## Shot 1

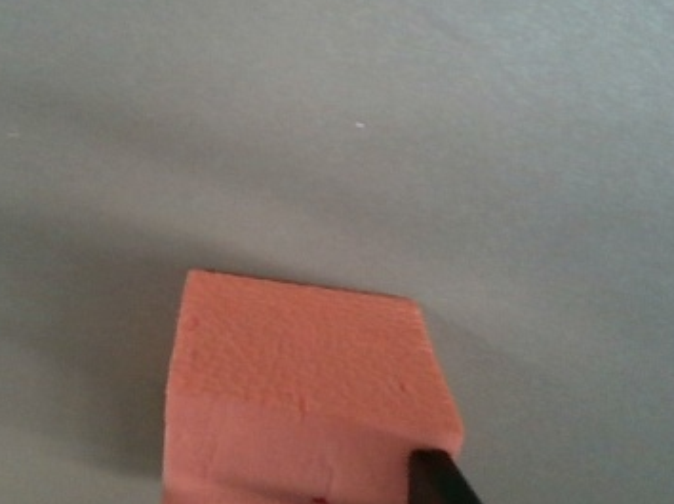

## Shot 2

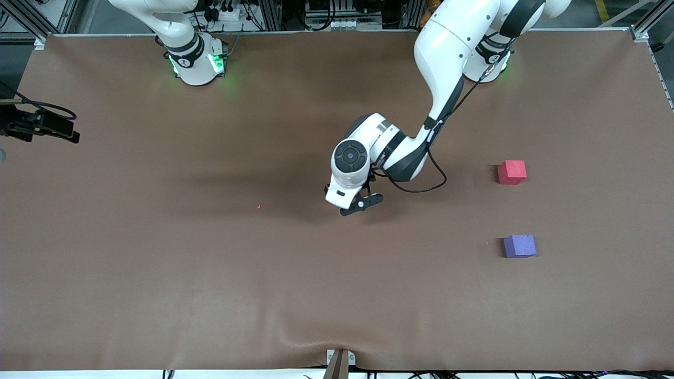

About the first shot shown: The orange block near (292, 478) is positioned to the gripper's right.
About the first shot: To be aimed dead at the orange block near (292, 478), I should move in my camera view up.
